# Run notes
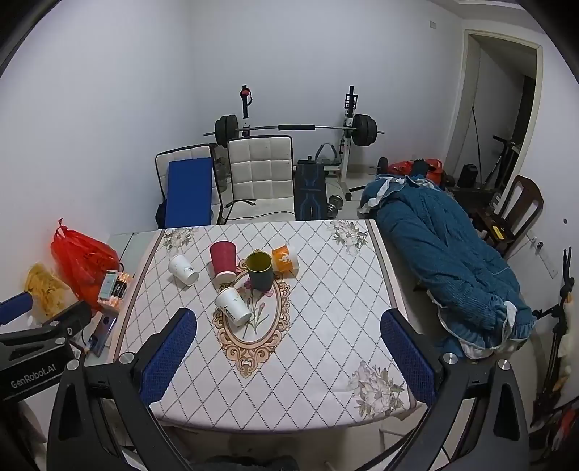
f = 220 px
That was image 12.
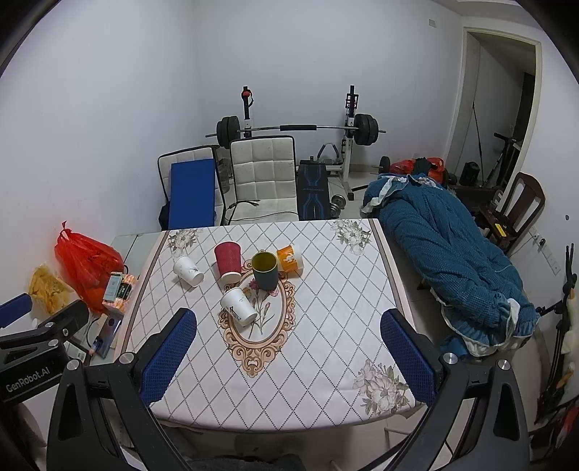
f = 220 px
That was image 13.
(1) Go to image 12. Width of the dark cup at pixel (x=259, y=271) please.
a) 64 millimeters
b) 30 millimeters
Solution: a
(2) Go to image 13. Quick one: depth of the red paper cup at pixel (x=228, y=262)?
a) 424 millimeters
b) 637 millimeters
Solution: b
